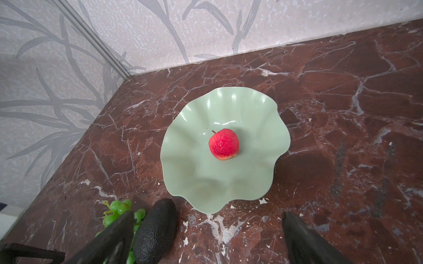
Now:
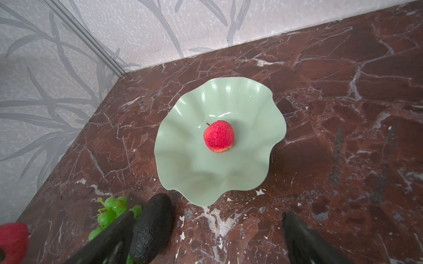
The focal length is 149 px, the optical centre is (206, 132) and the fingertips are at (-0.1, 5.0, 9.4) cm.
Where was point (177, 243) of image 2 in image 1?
[181, 248]
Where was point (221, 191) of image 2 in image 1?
[227, 200]
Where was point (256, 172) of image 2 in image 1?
[260, 182]
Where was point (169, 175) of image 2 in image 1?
[175, 181]
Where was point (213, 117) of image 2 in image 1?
[218, 124]
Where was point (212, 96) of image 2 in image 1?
[217, 104]
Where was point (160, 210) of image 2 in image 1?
[165, 215]
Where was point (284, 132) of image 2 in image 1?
[288, 144]
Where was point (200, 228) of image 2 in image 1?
[204, 235]
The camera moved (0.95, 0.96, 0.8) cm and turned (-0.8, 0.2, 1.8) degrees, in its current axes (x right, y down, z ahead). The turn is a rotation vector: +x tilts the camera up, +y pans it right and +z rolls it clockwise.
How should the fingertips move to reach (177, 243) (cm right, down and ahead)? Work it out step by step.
Match in image 1: (181, 248)
Lens distortion: small
Without the rotation = (181, 248) rotated by (0.8, -0.2, -1.8) degrees = (184, 245)
Shift in x = 184 - 177 = 7 px, too small to triangulate
Depth: about 24.2 cm
Right of the camera: about -4.6 cm
Down from the camera: about 16.9 cm
Offset = (right, down, depth) - fingertips = (-4.6, 16.9, 24.2) - (-0.1, 5.0, 9.4) = (-4.5, 11.9, 14.8) cm
Between the fingers? no
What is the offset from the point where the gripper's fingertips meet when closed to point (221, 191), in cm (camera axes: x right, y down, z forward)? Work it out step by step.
Match in image 1: (227, 200)
Lens distortion: small
Without the rotation = (227, 200) rotated by (0.8, -0.2, -1.8) degrees = (228, 197)
Shift in x = 228 - 221 = 7 px, too small to triangulate
Depth: about 19.0 cm
Right of the camera: about 2.0 cm
Down from the camera: about 7.1 cm
Offset = (right, down, depth) - fingertips = (2.0, 7.1, 19.0) - (-0.1, 5.0, 9.4) = (2.1, 2.1, 9.6) cm
Between the fingers? no
